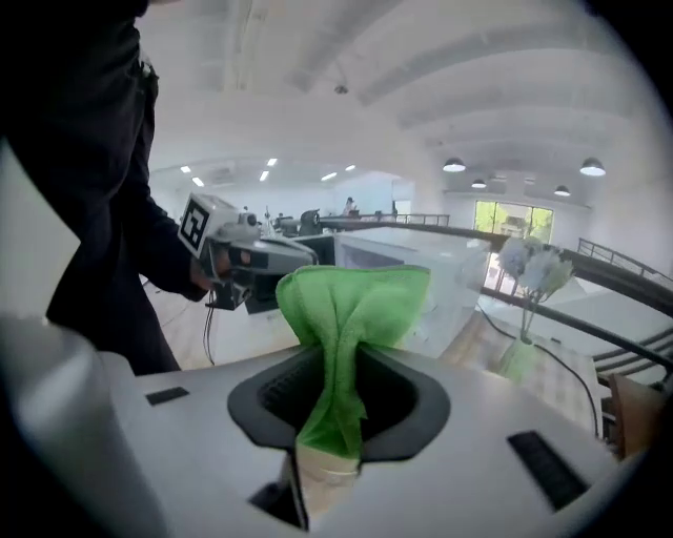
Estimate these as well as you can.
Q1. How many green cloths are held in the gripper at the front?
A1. Just one

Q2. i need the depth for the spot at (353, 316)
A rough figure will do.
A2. Around 0.1 meters.

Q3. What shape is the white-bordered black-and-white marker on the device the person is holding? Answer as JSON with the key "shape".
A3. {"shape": "square"}

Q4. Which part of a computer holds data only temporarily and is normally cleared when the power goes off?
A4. RAM

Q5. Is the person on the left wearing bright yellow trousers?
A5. No, the person's trousers are dark.

